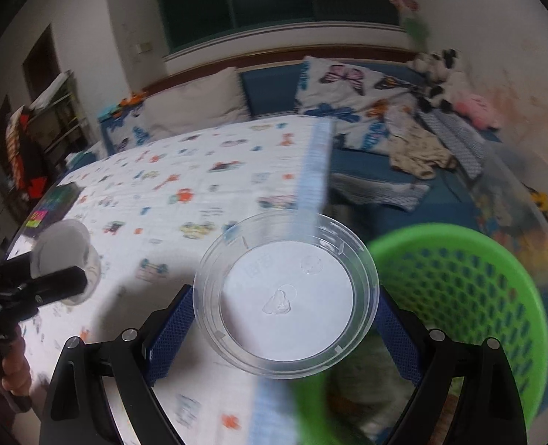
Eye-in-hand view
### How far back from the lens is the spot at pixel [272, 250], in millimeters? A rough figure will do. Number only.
126

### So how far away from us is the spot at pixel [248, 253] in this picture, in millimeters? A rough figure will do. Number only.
127

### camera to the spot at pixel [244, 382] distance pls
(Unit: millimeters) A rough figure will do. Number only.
139

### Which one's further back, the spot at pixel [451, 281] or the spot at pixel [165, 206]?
spot at pixel [165, 206]

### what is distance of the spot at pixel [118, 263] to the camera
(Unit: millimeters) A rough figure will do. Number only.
249

